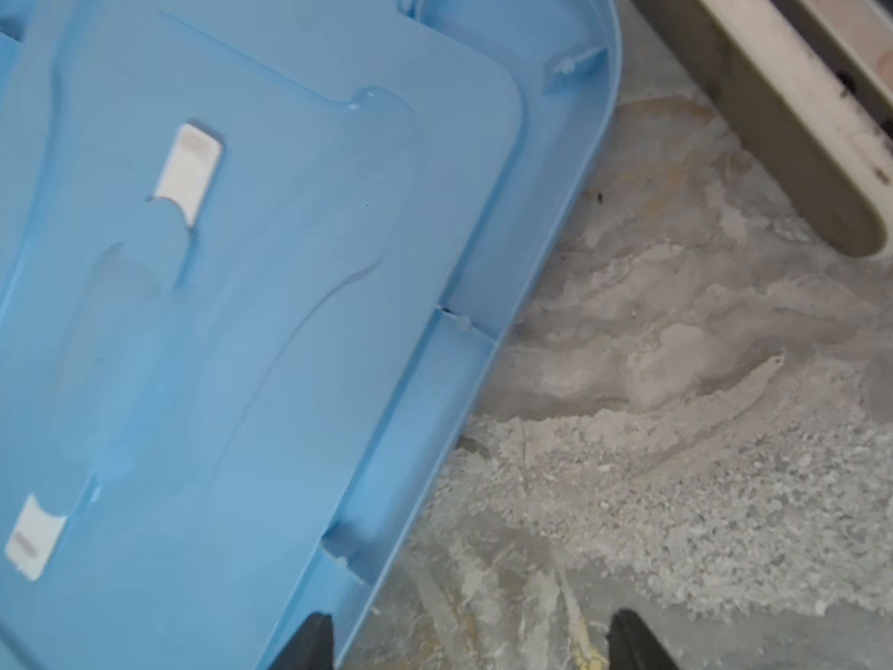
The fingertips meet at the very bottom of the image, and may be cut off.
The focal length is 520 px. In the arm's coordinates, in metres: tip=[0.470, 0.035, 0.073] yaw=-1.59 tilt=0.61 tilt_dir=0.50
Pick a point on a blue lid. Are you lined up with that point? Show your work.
Blue lid: at (212, 338)
Going straight down, the gripper lands at: (527, 546)
Offset right in the picture ≈ -0.105 m
Offset up in the picture ≈ 0.057 m
Picture right, in the arm's axes = (cos(yaw), sin(yaw)) = (cos(-1.59), sin(-1.59)) = (-0.019, -1.000)
Picture up, in the arm's axes = (-sin(yaw), cos(yaw)) = (1.000, -0.019)
Move = offset right · picture right + offset up · picture up = -0.105 · (-0.019, -1.000) + 0.057 · (1.000, -0.019) = (0.059, 0.104) m
Target = tip + move = (0.470, 0.035) + (0.059, 0.104) = (0.529, 0.139) m
Length of the move = √(0.059² + 0.104²) = 0.120 m
Lined up (within 0.02 m)? 0.120 ≥ 0.02, so no
